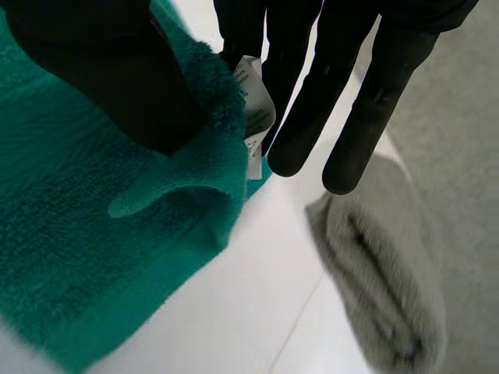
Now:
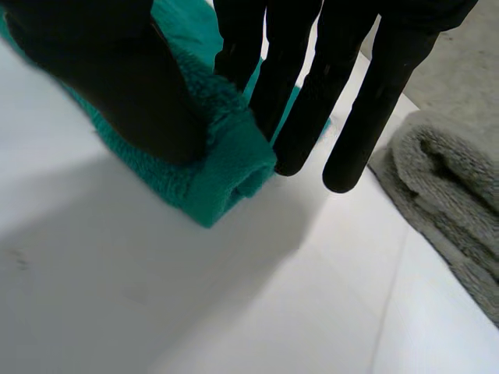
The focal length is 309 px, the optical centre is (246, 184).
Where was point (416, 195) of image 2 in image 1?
[335, 254]
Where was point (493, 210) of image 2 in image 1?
[385, 281]
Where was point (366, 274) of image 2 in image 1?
[273, 324]
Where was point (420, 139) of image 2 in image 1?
[349, 216]
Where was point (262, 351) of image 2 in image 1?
out of view
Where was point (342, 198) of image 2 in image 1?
[273, 251]
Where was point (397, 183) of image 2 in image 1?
[323, 239]
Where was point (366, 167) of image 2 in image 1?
[305, 213]
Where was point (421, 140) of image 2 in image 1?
[349, 217]
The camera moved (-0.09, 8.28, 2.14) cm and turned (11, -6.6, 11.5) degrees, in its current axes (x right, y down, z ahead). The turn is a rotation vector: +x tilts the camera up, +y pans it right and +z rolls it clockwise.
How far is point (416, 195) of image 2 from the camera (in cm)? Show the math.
Match in image 1: (335, 254)
Lens distortion: small
With the camera's turn undone = (335, 254) rotated by (-11, 6.6, -11.5) degrees = (402, 299)
Parallax in y = 299 - 195 = 104 px
Pixels from centre = 299 - 184 = 115 px
Depth = (focal length * move down - pixels from centre * move ahead) / parallax = (309 * 8.28 - 115 * 2.14) / 104 = (2558.52 - 246.1) / 104 = 2312.42 / 104 = 22.2 cm
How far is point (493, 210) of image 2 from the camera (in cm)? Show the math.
Match in image 1: (385, 281)
Lens distortion: small
With the camera's turn undone = (385, 281) rotated by (-11, 6.6, -11.5) degrees = (470, 321)
Parallax in y = 321 - 210 = 111 px
Pixels from centre = 321 - 184 = 137 px
Depth = (focal length * move down - pixels from centre * move ahead) / parallax = (309 * 8.28 - 137 * 2.14) / 111 = (2558.52 - 293.18) / 111 = 2265.34 / 111 = 20.4 cm
